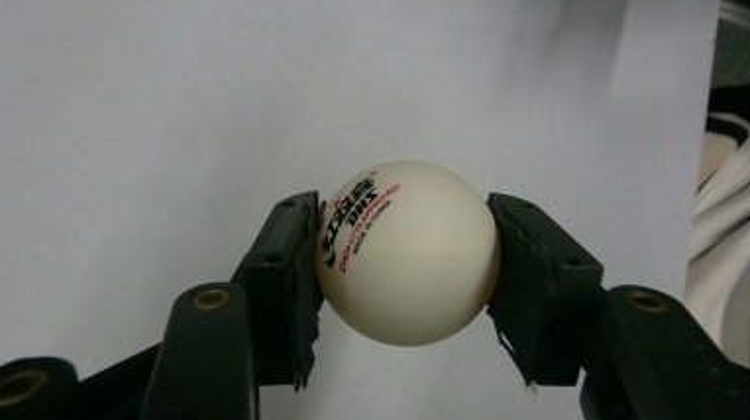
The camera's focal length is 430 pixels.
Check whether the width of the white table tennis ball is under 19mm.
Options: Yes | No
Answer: No
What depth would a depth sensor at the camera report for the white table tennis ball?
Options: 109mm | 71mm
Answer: 71mm
